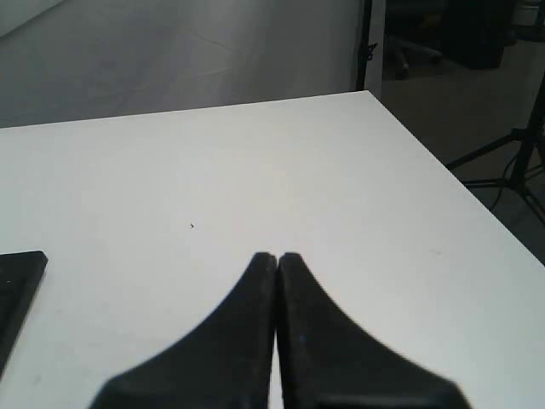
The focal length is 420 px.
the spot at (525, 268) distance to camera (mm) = 355
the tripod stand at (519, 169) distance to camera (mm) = 1322
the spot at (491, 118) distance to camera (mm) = 2352
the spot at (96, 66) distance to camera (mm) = 966
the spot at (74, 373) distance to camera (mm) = 289
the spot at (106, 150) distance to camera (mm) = 551
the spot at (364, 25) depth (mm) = 1150
